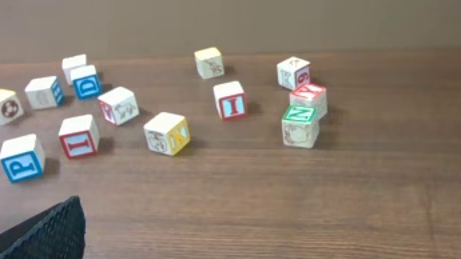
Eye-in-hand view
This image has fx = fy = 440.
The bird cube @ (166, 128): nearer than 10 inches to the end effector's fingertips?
No.

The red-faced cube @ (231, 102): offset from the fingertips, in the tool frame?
Left by 2.8 inches; down by 6.4 inches; forward by 13.6 inches.

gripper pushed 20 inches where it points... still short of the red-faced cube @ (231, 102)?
No.

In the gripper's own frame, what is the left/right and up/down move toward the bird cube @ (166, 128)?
Left by 5.0 inches; down by 6.3 inches.

